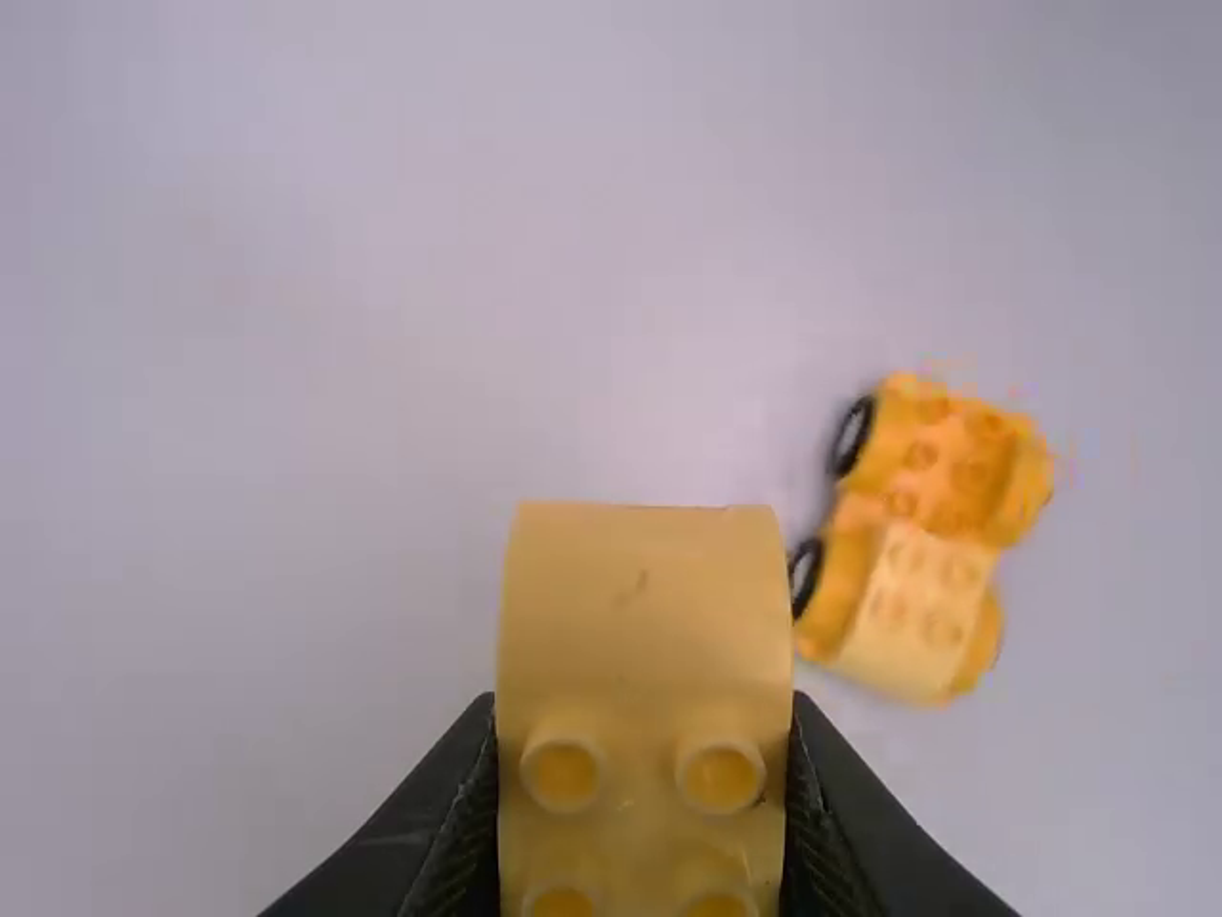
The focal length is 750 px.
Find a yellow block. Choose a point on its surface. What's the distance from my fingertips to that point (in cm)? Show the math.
Where the fingertips would meet: at (631, 736), depth ≈ 9.5 cm
Yellow block: at (646, 660), depth ≈ 8.0 cm
Forward = object depth - fingertip depth = 8.0 - 9.5 = -1.5 cm
Right of the fingertips ≈ 0.2 cm
Down from the fingertips ≈ -1.4 cm
Total distance = √(forward² + right² + down²) = √((-1.5)² + 0.2² + (-1.4)²) = 2.1 cm
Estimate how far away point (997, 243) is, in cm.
25.8
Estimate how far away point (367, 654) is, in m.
0.25
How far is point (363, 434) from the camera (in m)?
0.25
